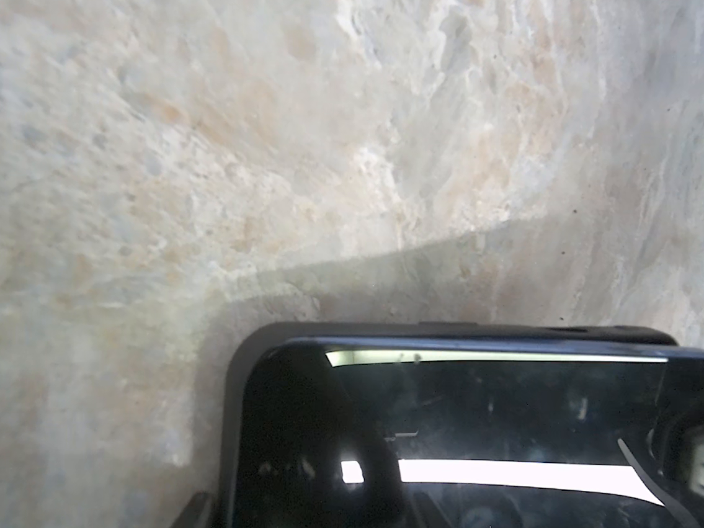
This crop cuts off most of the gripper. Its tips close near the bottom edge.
[request] What is the forward (approach-axis) distance from the jaw tips to the phone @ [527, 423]?
[A] 1.8 centimeters [B] 7.0 centimeters [C] 13.7 centimeters [D] 3.5 centimeters
[reply] [A]
[request] How much do the fingers need to go left or right to get in line with the phone?
[A] left by 5.6 centimeters [B] right by 5.6 centimeters
[reply] [B]
